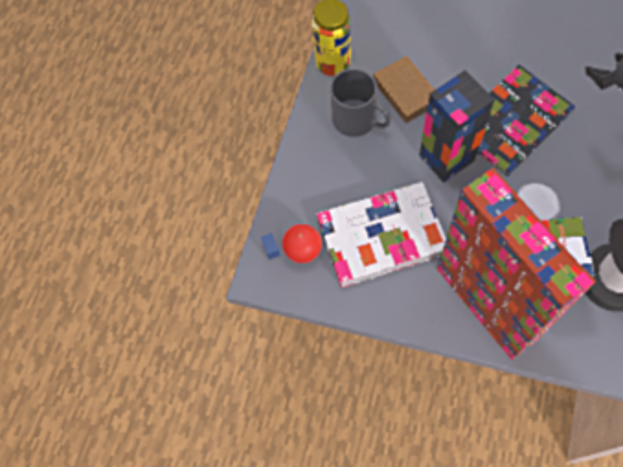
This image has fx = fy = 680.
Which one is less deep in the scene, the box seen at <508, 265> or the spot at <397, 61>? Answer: The box seen at <508, 265>
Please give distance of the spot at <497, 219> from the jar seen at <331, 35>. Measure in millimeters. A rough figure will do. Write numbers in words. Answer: Five hundred fourteen millimetres
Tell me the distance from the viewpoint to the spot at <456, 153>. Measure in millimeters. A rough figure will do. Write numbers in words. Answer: One thousand one hundred twenty millimetres
